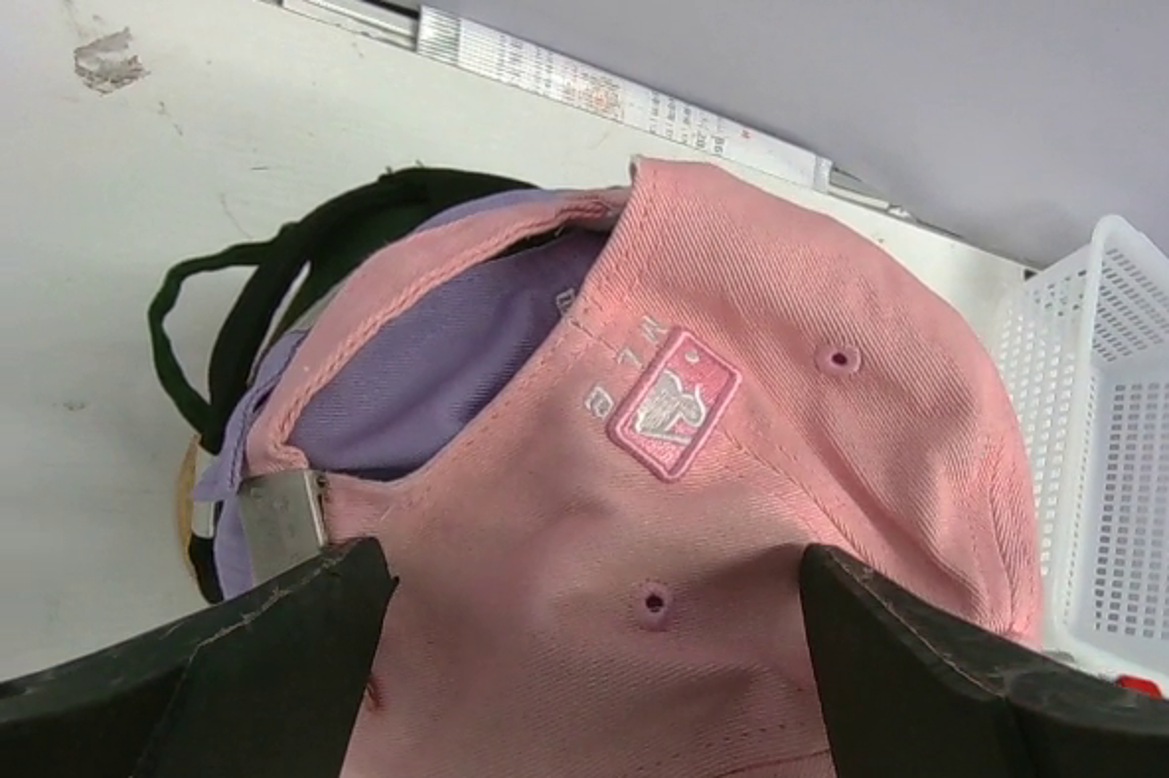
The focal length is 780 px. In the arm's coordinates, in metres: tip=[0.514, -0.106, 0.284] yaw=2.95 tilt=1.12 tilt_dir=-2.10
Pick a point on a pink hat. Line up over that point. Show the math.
Pink hat: at (589, 717)
Where the gripper would land: (589, 560)
Offset right in the picture ~ 0.001 m
Offset up in the picture ~ -0.029 m
Picture right, in the arm's axes = (cos(yaw), sin(yaw)) = (cos(2.95), sin(2.95)) = (-0.982, 0.190)
Picture up, in the arm's axes = (-sin(yaw), cos(yaw)) = (-0.190, -0.982)
Move = offset right * picture right + offset up * picture up = 0.001 * (-0.982, 0.190) + (-0.029) * (-0.190, -0.982) = (0.005, 0.029) m
Goal = tip + move = (0.514, -0.106) + (0.005, 0.029) = (0.519, -0.077) m
Distance to move = sqrt(0.005**2 + 0.029**2) = 0.029 m
Lined up already (within 0.02 m)? 0.029 >= 0.02, so no
